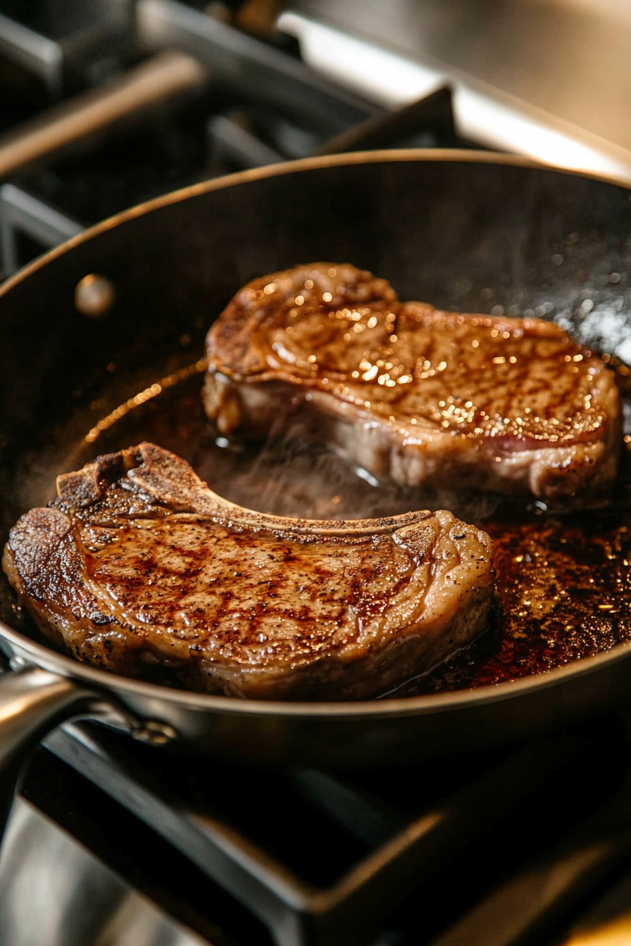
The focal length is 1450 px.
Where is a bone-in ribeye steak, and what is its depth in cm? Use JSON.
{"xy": [241, 583], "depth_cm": 49.7}
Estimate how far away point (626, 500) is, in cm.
56.2
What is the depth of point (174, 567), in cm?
50.6
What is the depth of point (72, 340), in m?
0.62
